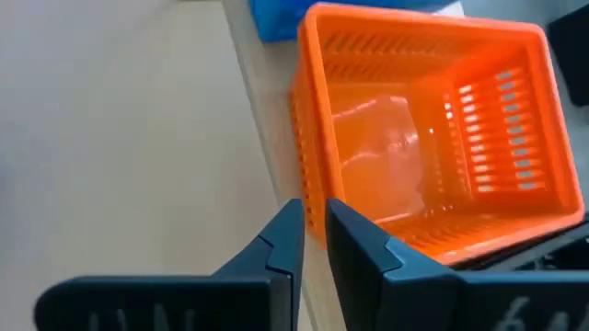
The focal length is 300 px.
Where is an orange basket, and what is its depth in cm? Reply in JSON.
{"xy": [428, 122], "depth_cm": 39.2}
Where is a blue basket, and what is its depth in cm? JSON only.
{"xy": [279, 14], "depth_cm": 29.9}
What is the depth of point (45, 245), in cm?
25.0
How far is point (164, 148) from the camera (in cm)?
29.2
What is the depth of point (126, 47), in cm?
29.1
